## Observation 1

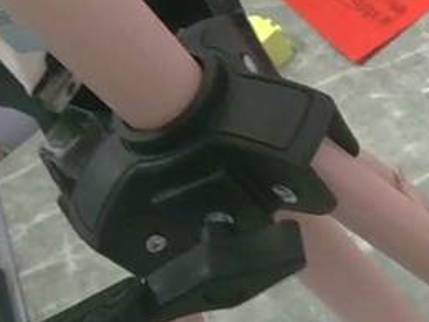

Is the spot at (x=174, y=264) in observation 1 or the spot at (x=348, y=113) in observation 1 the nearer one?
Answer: spot at (x=174, y=264) in observation 1
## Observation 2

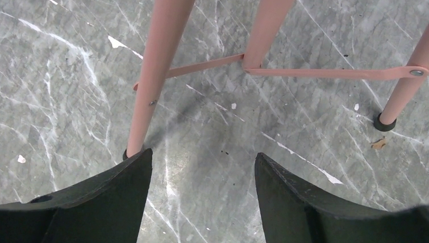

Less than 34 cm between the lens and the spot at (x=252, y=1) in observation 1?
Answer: Nope
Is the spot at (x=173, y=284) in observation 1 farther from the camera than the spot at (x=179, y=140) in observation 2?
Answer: Nope
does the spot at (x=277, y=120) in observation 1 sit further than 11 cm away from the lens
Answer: Yep
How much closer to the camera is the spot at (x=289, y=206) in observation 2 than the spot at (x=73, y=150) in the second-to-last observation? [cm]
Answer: 18.5
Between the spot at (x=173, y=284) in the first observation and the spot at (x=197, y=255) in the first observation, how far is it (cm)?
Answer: 0.9
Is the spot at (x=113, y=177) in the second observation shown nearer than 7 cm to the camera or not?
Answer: Nope
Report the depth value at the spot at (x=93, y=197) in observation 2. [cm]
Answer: 7.7
